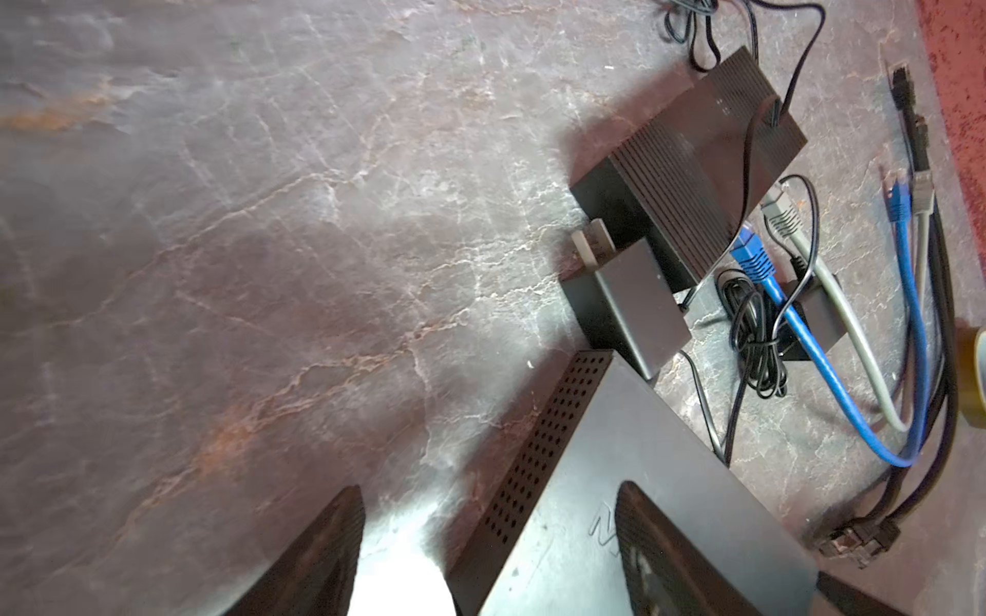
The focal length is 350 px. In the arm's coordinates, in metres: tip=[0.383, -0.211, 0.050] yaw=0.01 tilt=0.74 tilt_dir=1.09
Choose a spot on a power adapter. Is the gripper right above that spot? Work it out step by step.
Power adapter: pixel (634, 309)
Spot straight below the gripper: (444, 469)
Error right in the image ≈ 0.072 m
Error up in the image ≈ 0.056 m
Image right, in the arm's axes = (cos(yaw), sin(yaw)) = (cos(0.01), sin(0.01)) = (1.000, 0.010)
Image up, in the arm's axes = (-sin(yaw), cos(yaw)) = (-0.010, 1.000)
Move = error right * image right + error up * image up = 0.072 * (1.000, 0.010) + 0.056 * (-0.010, 1.000) = (0.071, 0.057) m
Goal = tip + move = (0.383, -0.211) + (0.071, 0.057) = (0.454, -0.154) m
Length of the move = sqrt(0.071^2 + 0.057^2) = 0.091 m
Lined up (within 0.02 m)? 0.091 >= 0.02, so no
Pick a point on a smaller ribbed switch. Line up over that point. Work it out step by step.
Smaller ribbed switch: pixel (688, 166)
Spot straight below the gripper: (444, 469)
Error right in the image ≈ 0.109 m
Error up in the image ≈ 0.123 m
Image right, in the arm's axes = (cos(yaw), sin(yaw)) = (cos(0.01), sin(0.01)) = (1.000, 0.010)
Image up, in the arm's axes = (-sin(yaw), cos(yaw)) = (-0.010, 1.000)
Move = error right * image right + error up * image up = 0.109 * (1.000, 0.010) + 0.123 * (-0.010, 1.000) = (0.108, 0.124) m
Goal = tip + move = (0.383, -0.211) + (0.108, 0.124) = (0.491, -0.087) m
Length of the move = sqrt(0.108^2 + 0.124^2) = 0.164 m
Lined up already (within 0.02 m)? 0.164 >= 0.02, so no
